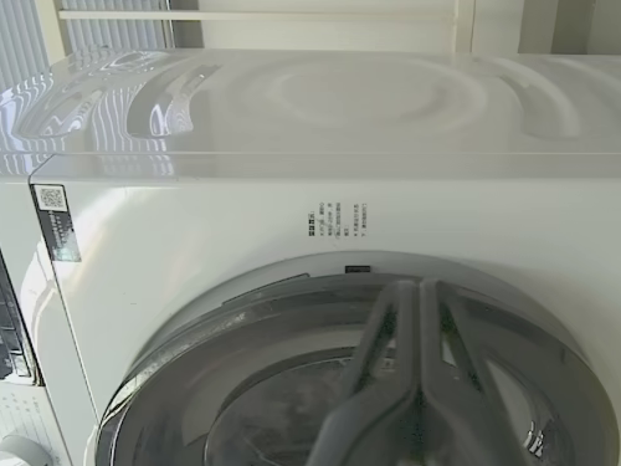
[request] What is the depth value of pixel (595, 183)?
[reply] Around 40.6 centimeters.
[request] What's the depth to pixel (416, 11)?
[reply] The depth is 112.9 centimeters.
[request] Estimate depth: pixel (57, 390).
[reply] Pixel (57, 390) sits about 53.1 centimeters away.
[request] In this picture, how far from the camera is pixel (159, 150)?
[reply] Close to 46.9 centimeters.
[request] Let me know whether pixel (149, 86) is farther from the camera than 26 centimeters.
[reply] yes
